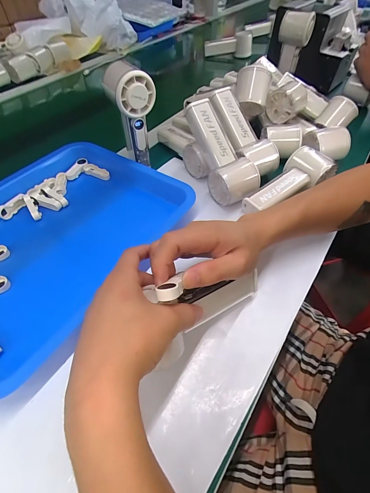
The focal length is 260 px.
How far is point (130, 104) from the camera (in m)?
0.36
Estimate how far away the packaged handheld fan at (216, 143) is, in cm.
38.9
